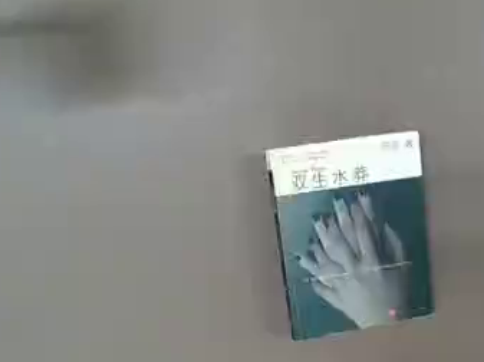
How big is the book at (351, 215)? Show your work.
Real size ≈ 20.9 cm
Edges: (341, 139), (366, 327)
Size in the image = √((366 − 341)² + (327 − 139)²) = 190 px
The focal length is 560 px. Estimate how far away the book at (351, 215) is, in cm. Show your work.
Depth = focal length × real size / size in the image = 560 × 20.9 / 190 = 61.6 cm
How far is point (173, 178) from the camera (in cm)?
62.7
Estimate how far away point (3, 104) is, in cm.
61.7
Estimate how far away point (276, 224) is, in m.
0.634
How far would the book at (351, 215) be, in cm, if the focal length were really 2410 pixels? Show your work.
Depth = focal length × real size / size in the image = 2410 × 20.9 / 190 = 265.1 cm
